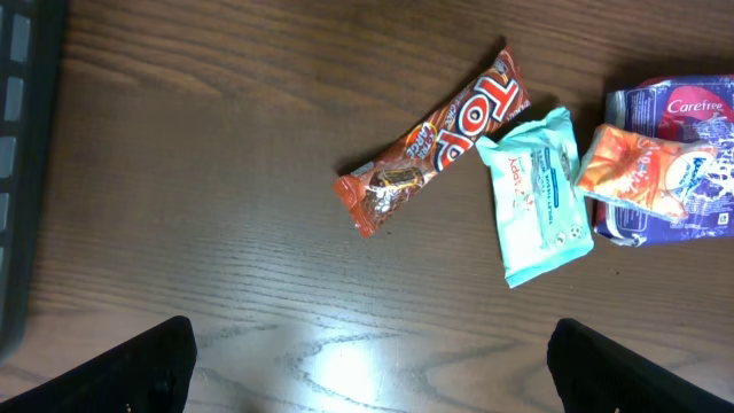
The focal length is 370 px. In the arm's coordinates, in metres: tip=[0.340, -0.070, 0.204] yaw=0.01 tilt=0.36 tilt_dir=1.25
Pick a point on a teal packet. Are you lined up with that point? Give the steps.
Teal packet: pixel (531, 161)
Spot straight below the gripper: (337, 218)
Error right in the image ~ 0.143 m
Error up in the image ~ 0.049 m
Image right, in the arm's axes = (cos(yaw), sin(yaw)) = (cos(0.01), sin(0.01)) = (1.000, 0.010)
Image up, in the arm's axes = (-sin(yaw), cos(yaw)) = (-0.010, 1.000)
Move = error right * image right + error up * image up = 0.143 * (1.000, 0.010) + 0.049 * (-0.010, 1.000) = (0.143, 0.050) m
Goal = tip + move = (0.340, -0.070) + (0.143, 0.050) = (0.483, -0.020) m
Distance to move = sqrt(0.143**2 + 0.050**2) = 0.151 m
Lined up (within 0.02 m)? 0.151 >= 0.02, so no
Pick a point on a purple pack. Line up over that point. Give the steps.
Purple pack: pixel (677, 108)
Spot straight below the gripper: (337, 218)
Error right in the image ~ 0.238 m
Error up in the image ~ 0.087 m
Image right, in the arm's axes = (cos(yaw), sin(yaw)) = (cos(0.01), sin(0.01)) = (1.000, 0.010)
Image up, in the arm's axes = (-sin(yaw), cos(yaw)) = (-0.010, 1.000)
Move = error right * image right + error up * image up = 0.238 * (1.000, 0.010) + 0.087 * (-0.010, 1.000) = (0.237, 0.089) m
Goal = tip + move = (0.340, -0.070) + (0.237, 0.089) = (0.577, 0.019) m
Distance to move = sqrt(0.237**2 + 0.089**2) = 0.253 m
Already lined up (within 0.02 m)? 0.253 >= 0.02, so no
